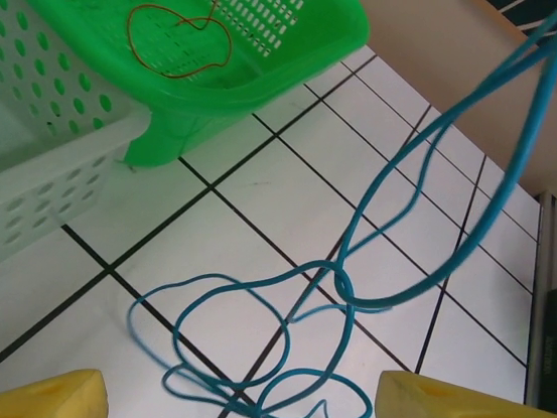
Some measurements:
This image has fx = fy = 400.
Q1. Identify whether the white basket at (21,130) is left or right of the gripper in the image. Answer in JSON.
A1. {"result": "left"}

Q2. What side-to-side motion aligns the claw with the green basket at (288,40) (centimetres)? Answer in JSON. Use signs: + is right.
A2. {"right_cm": 4.4}

Q3. The green basket at (288,40): how far above or below the gripper axis, as the wrist camera sees it (centimetres)? Answer in JSON. Count down as positive.
A3. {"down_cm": -7.8}

Q4. How far above or below the gripper's pointing line does the white basket at (21,130) sit in the in-hand camera (centimetres)? Answer in JSON. Use signs: + is down.
A4. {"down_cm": -2.8}

